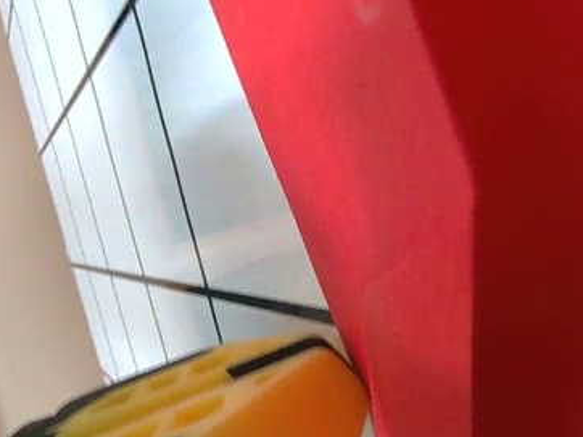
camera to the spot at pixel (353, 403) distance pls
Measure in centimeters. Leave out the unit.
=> 12.3
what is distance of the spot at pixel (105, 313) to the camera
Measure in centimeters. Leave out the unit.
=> 47.3
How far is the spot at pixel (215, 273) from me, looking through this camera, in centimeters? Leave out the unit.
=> 21.1
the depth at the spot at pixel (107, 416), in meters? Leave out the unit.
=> 0.141
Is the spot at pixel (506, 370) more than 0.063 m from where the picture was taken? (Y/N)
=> Y.
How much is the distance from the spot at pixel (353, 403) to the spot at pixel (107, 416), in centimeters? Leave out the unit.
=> 5.6
